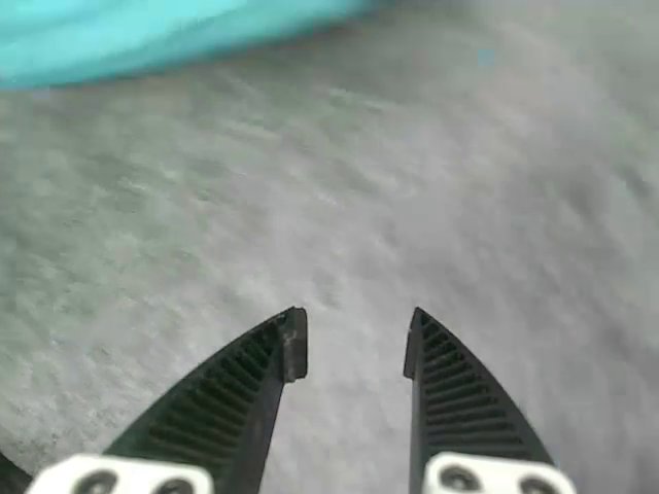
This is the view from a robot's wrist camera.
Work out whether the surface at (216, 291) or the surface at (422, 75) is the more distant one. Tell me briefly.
The surface at (216, 291) lies farther out.
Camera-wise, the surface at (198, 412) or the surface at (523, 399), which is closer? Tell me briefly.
The surface at (198, 412) is nearer.
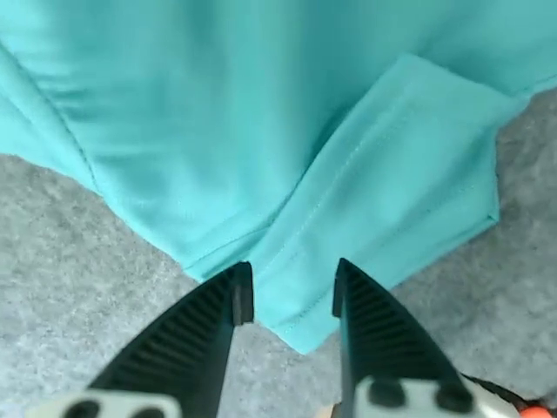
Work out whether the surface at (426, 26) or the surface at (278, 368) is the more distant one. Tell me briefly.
The surface at (278, 368) lies farther out.
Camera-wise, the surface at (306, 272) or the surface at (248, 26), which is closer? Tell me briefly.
The surface at (248, 26) is nearer.
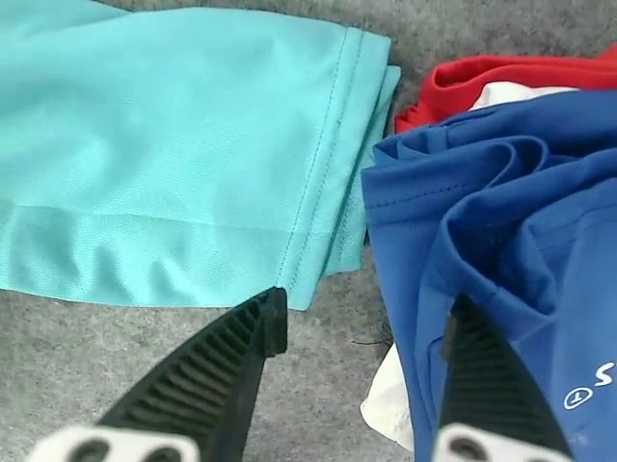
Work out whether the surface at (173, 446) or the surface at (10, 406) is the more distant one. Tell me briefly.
The surface at (10, 406) lies farther out.
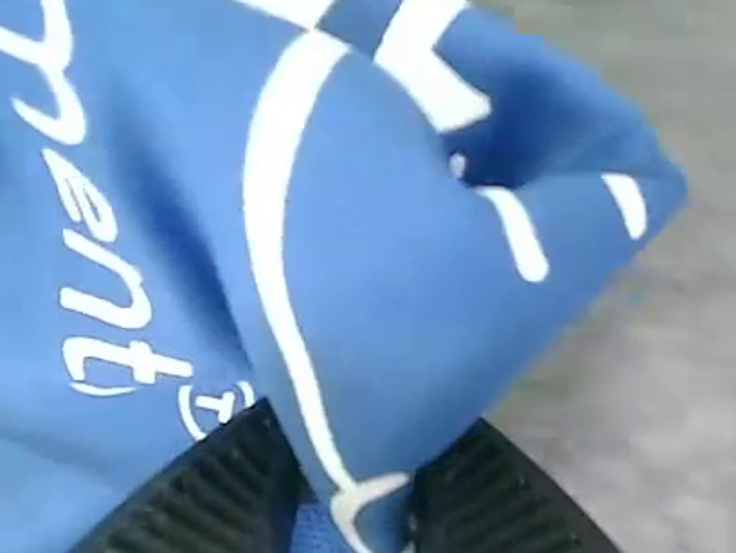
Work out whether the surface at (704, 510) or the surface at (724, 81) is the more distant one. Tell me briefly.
The surface at (704, 510) lies farther out.
